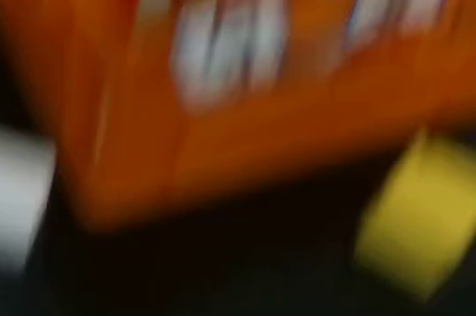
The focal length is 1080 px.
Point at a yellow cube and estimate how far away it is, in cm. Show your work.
Position in the image: (423, 224)
Opposite edges: (385, 185), (471, 240)
Apparent span = √((471 − 385)² + (240 − 185)²) = 102 px
Actual span ≈ 4.2 cm
Depth = focal length × actual span / apparent span = 1080 × 4.2 / 102 = 44.5 cm
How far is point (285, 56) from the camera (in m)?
0.411
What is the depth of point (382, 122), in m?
0.503
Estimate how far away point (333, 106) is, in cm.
47.7
